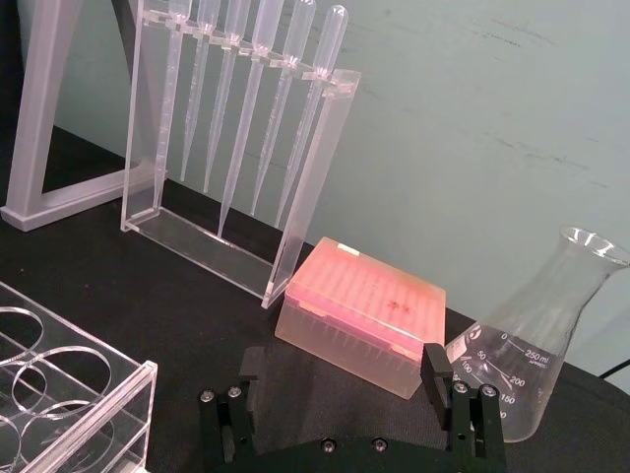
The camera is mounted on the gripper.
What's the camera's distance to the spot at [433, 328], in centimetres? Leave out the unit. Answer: 27.3
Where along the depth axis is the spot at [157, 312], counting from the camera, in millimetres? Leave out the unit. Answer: 282
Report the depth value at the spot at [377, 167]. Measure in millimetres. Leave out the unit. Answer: 669
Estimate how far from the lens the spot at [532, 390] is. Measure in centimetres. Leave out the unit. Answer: 25.7
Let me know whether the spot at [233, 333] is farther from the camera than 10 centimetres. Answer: Yes
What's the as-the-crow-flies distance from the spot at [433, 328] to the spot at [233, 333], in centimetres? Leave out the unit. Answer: 14.5
